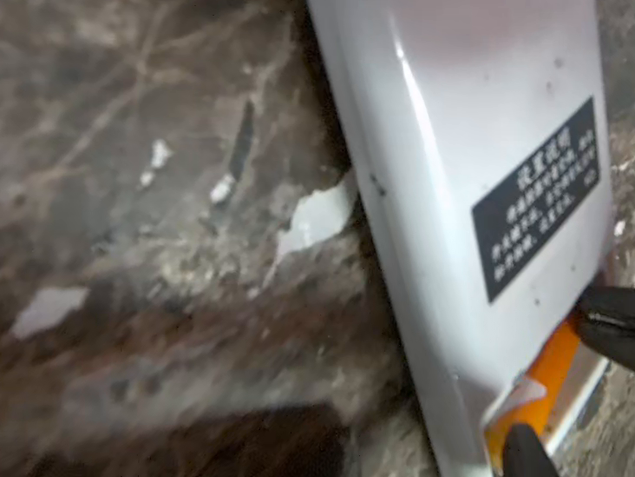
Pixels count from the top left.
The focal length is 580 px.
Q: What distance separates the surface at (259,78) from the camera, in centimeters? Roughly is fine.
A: 8 cm
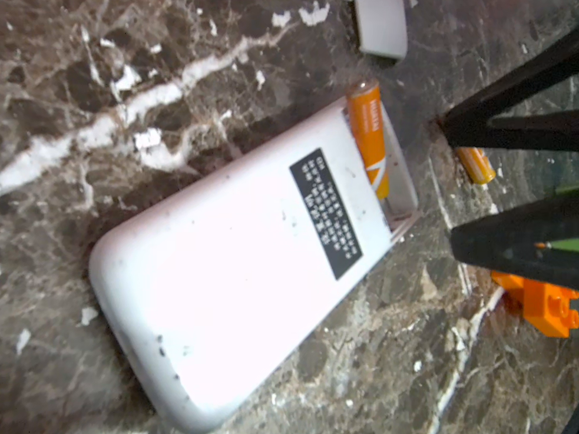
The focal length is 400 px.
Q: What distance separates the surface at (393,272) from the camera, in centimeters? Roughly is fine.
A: 19 cm
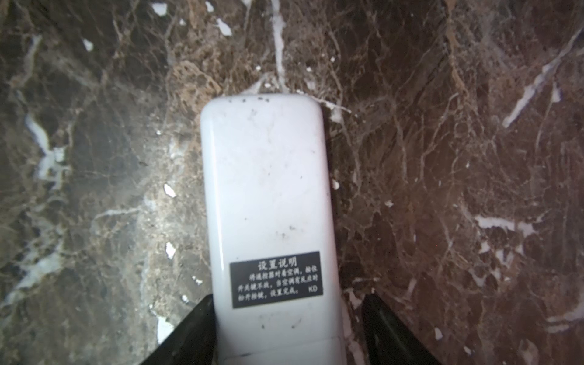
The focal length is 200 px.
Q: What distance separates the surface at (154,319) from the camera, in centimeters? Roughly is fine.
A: 9 cm
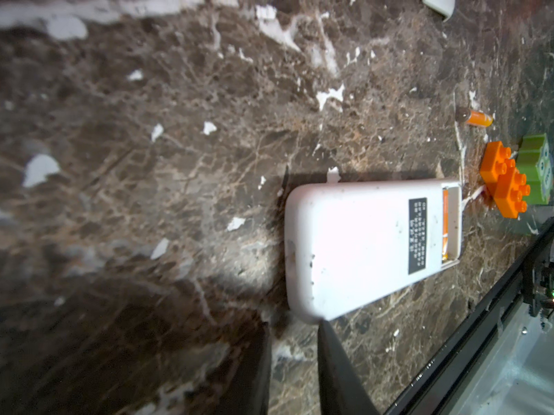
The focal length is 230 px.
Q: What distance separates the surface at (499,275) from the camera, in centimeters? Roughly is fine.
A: 24 cm
